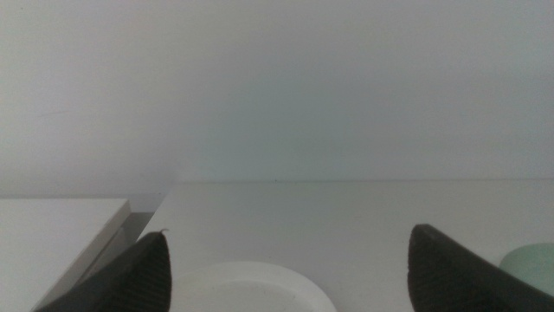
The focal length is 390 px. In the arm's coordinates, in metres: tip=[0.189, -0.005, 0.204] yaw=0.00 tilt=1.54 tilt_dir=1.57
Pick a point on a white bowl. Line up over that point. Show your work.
White bowl: at (259, 290)
Spot straight below the gripper: below the image
Offset right in the image ≈ -0.021 m
Offset up in the image ≈ 0.226 m
Image right, in the arm's axes = (cos(yaw), sin(yaw)) = (cos(0.00), sin(0.00)) = (1.000, 0.000)
Image up, in the arm's axes = (-sin(yaw), cos(yaw)) = (0.000, 1.000)
Move = offset right × image right + offset up × image up = -0.021 × (1.000, 0.000) + 0.226 × (0.000, 1.000) = (-0.021, 0.226) m
Target = tip + move = (0.189, -0.005) + (-0.021, 0.226) = (0.168, 0.221) m
Length of the move = √((-0.021)² + 0.226²) = 0.227 m
Lined up before the move (within 0.02 m)? 0.227 ≥ 0.02, so no
